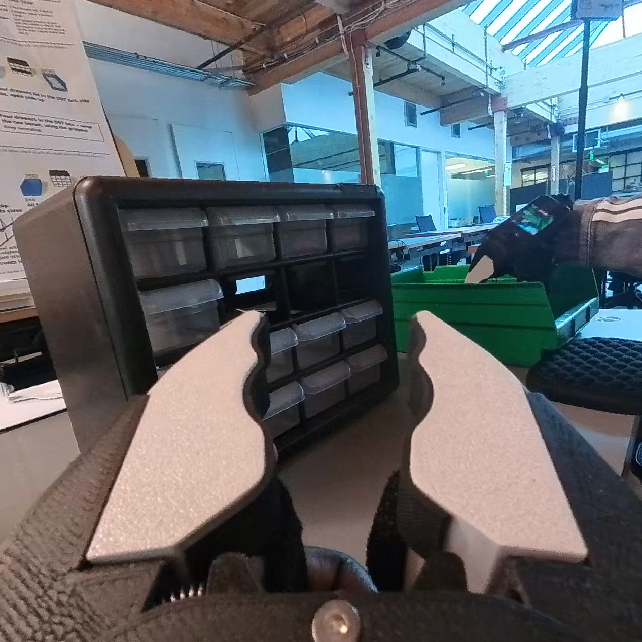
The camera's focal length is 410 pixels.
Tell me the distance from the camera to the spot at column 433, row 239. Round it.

396 cm

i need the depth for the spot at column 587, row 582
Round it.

5 cm

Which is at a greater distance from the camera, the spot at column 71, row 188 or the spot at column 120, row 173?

the spot at column 120, row 173

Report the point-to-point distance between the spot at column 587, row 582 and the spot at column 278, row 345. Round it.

27 cm

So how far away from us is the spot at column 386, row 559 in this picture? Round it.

16 cm

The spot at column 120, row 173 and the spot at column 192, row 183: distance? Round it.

47 cm

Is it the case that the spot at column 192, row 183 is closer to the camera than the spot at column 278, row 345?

yes

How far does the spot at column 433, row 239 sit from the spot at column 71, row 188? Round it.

399 cm

